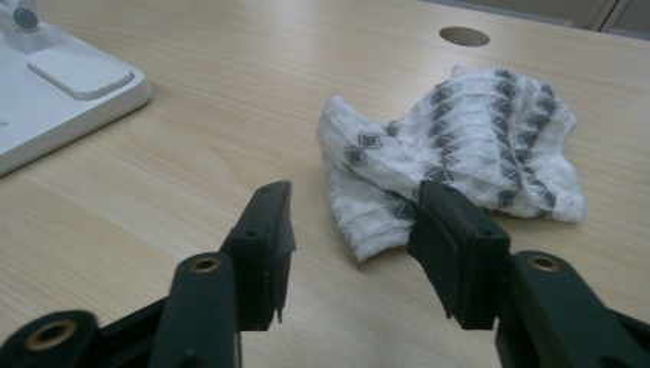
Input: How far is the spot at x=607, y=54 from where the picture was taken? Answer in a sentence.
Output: Looking through the camera, the spot at x=607, y=54 is about 31.4 cm away.
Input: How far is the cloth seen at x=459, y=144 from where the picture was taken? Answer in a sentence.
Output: Looking through the camera, the cloth seen at x=459, y=144 is about 16.2 cm away.
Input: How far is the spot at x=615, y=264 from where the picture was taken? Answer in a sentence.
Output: Looking through the camera, the spot at x=615, y=264 is about 15.7 cm away.
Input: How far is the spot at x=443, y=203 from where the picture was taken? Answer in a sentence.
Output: Looking through the camera, the spot at x=443, y=203 is about 8.7 cm away.
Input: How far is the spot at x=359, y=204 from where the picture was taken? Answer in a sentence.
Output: Looking through the camera, the spot at x=359, y=204 is about 15.4 cm away.
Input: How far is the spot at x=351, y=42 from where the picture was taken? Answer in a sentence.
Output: Looking through the camera, the spot at x=351, y=42 is about 31.9 cm away.
